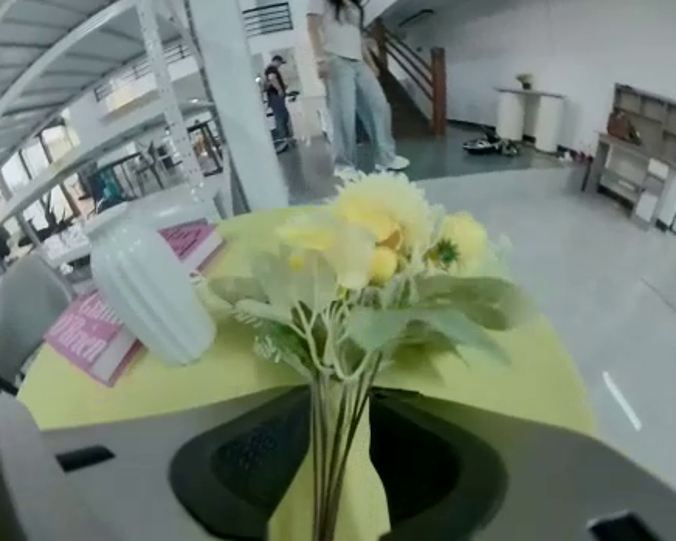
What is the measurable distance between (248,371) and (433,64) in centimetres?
400.9

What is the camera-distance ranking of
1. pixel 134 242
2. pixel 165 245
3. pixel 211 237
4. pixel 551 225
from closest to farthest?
pixel 134 242 < pixel 165 245 < pixel 211 237 < pixel 551 225

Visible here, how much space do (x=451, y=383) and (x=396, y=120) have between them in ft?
13.637

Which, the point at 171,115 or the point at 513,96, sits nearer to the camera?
the point at 171,115

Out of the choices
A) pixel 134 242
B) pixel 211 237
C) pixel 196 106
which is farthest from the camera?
pixel 196 106

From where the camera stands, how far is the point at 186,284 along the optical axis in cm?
15.7

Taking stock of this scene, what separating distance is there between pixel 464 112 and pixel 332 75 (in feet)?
12.491

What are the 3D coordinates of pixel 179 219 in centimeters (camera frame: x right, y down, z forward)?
(-65.1, -21.0, 84.1)

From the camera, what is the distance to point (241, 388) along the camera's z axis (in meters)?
0.153

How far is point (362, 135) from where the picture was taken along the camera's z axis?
10.098 ft

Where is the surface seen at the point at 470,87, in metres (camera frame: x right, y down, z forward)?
(2.377, -3.295, 3.223)

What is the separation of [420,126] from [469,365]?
4.079 metres

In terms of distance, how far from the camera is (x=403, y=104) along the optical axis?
3419 millimetres

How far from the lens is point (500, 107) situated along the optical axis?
8.293 feet

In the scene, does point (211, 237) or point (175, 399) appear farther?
point (211, 237)

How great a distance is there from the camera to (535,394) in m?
0.118

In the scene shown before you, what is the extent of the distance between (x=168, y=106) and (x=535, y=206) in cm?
269.8

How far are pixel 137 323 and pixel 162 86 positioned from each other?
89.2cm

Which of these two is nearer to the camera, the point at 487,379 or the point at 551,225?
the point at 487,379

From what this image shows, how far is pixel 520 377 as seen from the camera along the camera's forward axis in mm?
131

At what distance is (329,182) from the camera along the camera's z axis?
1915 mm

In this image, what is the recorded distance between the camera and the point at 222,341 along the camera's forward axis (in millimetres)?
185

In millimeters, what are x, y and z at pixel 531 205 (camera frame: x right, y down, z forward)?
(1820, -616, 1792)
